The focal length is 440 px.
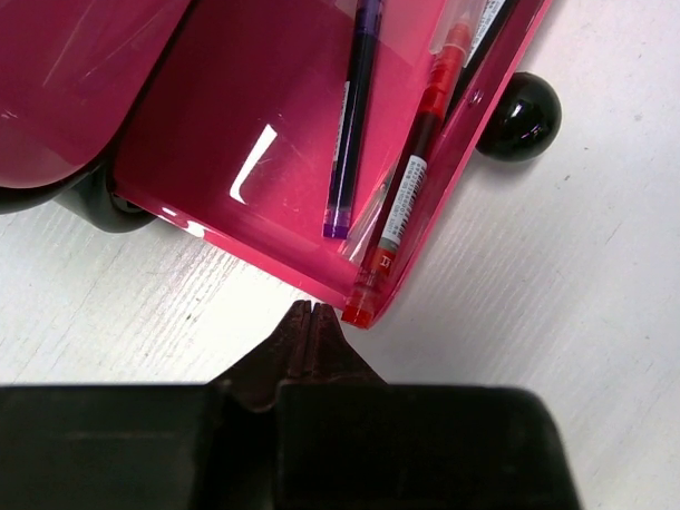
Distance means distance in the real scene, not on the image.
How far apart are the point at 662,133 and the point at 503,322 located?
99 mm

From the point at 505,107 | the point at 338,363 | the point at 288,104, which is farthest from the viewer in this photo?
the point at 288,104

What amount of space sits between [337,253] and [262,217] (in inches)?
1.27

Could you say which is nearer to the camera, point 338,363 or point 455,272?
point 338,363

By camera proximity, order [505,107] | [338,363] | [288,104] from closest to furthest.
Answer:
[338,363]
[505,107]
[288,104]

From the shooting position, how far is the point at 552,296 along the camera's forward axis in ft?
0.58

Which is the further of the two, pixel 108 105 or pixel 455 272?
pixel 455 272

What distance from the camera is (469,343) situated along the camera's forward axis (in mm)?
178

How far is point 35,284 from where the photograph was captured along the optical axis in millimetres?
181

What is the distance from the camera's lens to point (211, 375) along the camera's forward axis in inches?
7.07

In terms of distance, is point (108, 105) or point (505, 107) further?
point (505, 107)

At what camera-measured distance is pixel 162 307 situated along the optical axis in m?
0.18

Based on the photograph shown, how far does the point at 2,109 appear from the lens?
0.263ft

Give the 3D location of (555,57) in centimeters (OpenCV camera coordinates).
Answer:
(8.7, -8.0, 17.9)

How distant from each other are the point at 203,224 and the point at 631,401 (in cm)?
18.0

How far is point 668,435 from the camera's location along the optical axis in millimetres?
177

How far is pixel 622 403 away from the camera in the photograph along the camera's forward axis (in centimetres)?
17.7

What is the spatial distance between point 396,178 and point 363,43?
0.06 m

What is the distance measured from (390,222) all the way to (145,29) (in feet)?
0.28

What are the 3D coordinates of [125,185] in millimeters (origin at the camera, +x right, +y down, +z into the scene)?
(-67, -22, 135)

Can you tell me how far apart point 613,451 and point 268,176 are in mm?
178

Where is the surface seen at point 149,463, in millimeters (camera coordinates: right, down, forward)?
(-13, 15, 30)

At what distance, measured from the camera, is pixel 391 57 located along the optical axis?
0.17m
